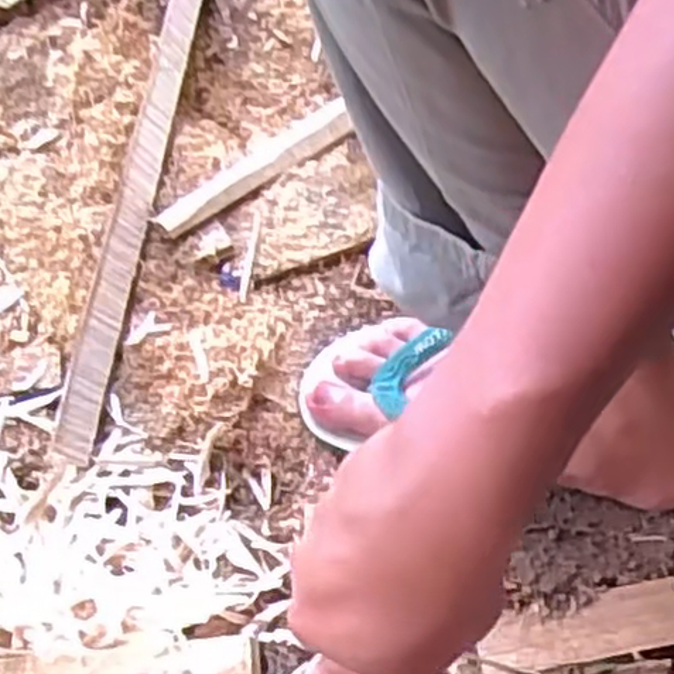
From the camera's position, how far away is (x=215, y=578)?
55.0 centimetres

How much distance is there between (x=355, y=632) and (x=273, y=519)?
0.834 feet

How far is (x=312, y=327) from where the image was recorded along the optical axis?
636 mm

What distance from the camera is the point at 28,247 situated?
24.44 inches

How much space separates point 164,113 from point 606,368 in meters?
0.455

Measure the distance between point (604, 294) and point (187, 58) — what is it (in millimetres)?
492

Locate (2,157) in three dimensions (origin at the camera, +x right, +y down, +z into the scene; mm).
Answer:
(-225, -121, 662)

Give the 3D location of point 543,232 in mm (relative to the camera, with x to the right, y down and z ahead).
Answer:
(62, -31, 284)

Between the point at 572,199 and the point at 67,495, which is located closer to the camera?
the point at 572,199

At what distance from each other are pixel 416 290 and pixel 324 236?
16.7 cm

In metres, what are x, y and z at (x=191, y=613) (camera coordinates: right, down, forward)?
(-0.081, 0.155, 0.534)

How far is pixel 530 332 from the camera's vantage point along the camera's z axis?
27.8 cm

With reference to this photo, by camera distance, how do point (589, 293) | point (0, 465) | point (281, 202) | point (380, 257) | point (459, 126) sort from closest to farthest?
point (589, 293), point (459, 126), point (380, 257), point (0, 465), point (281, 202)

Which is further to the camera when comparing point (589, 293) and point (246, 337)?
point (246, 337)

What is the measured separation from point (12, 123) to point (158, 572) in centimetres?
33.3

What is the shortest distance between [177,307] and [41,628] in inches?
8.12

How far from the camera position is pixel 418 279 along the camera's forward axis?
0.489m

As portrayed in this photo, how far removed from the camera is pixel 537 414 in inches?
10.91

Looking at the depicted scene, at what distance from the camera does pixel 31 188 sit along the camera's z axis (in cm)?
64.8

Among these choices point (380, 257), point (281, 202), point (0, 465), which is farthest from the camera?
point (281, 202)

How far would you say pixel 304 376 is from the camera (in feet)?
1.998

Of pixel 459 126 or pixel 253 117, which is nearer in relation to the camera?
pixel 459 126

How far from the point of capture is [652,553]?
564 millimetres
